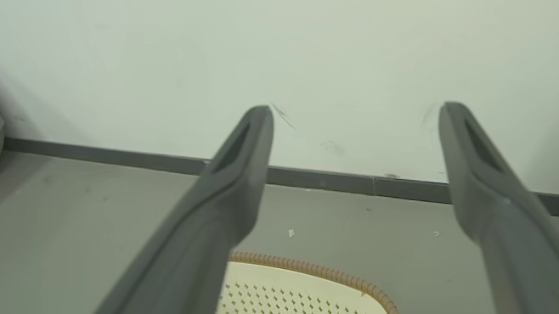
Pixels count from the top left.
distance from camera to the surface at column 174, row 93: 81.4 centimeters.
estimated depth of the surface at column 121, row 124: 94.6 centimeters.
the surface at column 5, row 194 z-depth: 104.5 centimeters.
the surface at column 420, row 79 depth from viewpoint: 57.8 centimeters.
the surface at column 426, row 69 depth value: 56.4 centimeters.
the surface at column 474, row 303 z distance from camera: 58.2 centimeters.
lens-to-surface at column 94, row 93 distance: 91.4 centimeters.
